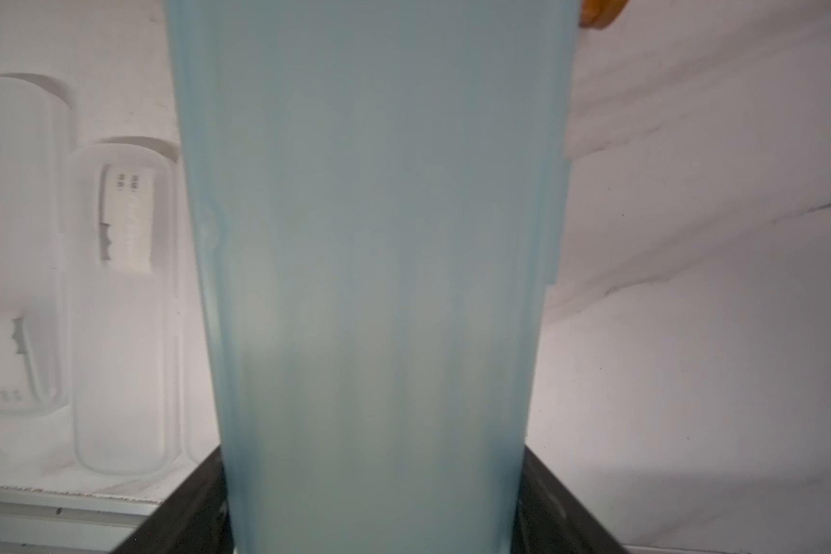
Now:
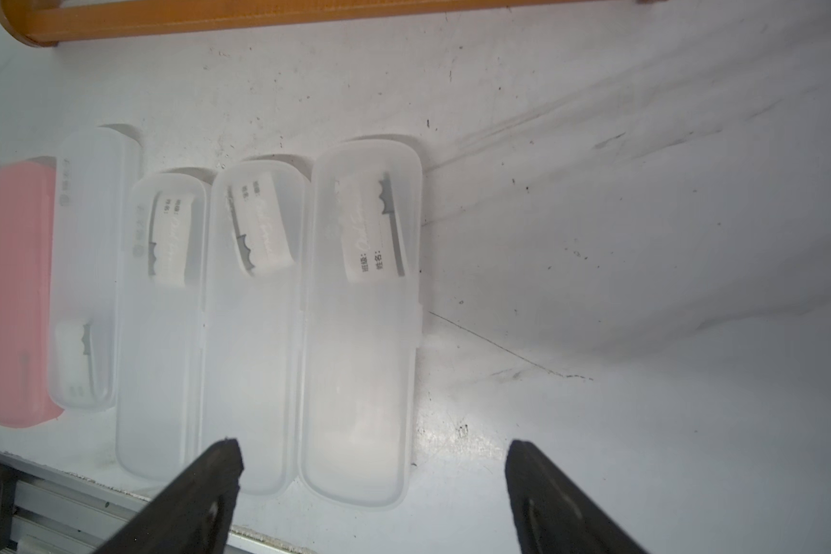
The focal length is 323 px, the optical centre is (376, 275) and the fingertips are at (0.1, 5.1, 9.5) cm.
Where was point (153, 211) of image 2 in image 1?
[101, 187]
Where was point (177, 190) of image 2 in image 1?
[131, 164]
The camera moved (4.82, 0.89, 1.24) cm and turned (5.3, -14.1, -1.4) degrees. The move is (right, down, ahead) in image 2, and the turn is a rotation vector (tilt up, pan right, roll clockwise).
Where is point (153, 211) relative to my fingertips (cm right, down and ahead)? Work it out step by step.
Same point in image 1: (101, 187)
Lens distortion: small
Without the rotation = (101, 187) rotated by (-5.3, 14.1, 1.4) degrees = (221, 224)
Shift in x = 221 - 153 = 68 px
Pixels from centre = 221 - 376 = -155 px
Depth = (focal length * move right - pixels from centre * move ahead) / shift = (323 * 4.82 - (-155) * 1.24) / 68 = (1556.86 - (-192.2)) / 68 = 1749.06 / 68 = 25.7 cm
Right of the camera: about -17.8 cm
Down from the camera: about -4.7 cm
Offset = (right, down, depth) - fingertips = (-17.8, -4.7, 25.7) - (0.1, 5.1, 9.5) = (-17.9, -9.8, 16.2) cm
Between the fingers? no
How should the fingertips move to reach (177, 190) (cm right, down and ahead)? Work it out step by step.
Same point in image 1: (131, 164)
Lens distortion: small
Without the rotation = (131, 164) rotated by (-5.3, 14.1, 1.4) degrees = (244, 205)
Shift in x = 244 - 177 = 67 px
Pixels from centre = 244 - 376 = -132 px
Depth = (focal length * move right - pixels from centre * move ahead) / shift = (323 * 4.82 - (-132) * 1.24) / 67 = (1556.86 - (-163.68)) / 67 = 1720.54 / 67 = 25.7 cm
Right of the camera: about -15.8 cm
Down from the camera: about -6.3 cm
Offset = (right, down, depth) - fingertips = (-15.8, -6.3, 25.7) - (0.1, 5.1, 9.5) = (-15.9, -11.4, 16.2) cm
Between the fingers? no
